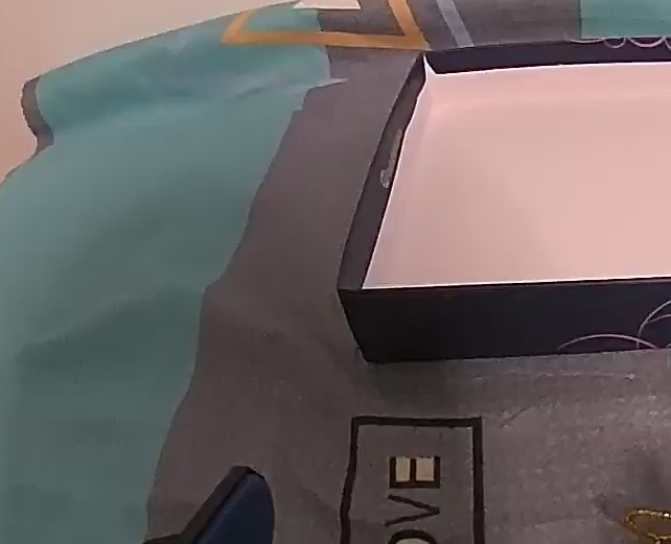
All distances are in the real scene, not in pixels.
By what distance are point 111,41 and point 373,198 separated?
347 mm

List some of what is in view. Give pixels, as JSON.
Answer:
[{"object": "gold chain", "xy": [665, 531]}]

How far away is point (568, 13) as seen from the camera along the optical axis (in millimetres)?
361

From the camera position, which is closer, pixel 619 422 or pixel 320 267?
pixel 619 422

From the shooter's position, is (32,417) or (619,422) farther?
(32,417)

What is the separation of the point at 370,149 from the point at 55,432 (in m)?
0.19

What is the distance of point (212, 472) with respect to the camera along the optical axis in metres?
0.19

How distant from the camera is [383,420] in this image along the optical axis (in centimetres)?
19.1

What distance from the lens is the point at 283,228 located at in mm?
282

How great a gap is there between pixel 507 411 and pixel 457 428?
0.052 ft

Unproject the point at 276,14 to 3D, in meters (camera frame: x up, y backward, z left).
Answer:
(0.173, -0.414, 0.048)

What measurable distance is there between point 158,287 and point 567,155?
0.621 feet

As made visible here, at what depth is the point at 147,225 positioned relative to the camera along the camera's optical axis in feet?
1.05

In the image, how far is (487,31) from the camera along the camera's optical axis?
38.3 cm

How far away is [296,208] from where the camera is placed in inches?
11.44

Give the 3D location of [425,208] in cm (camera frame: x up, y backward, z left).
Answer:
(2.6, -26.4, -3.7)

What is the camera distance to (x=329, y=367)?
0.21 meters

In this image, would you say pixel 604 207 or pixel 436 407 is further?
pixel 604 207
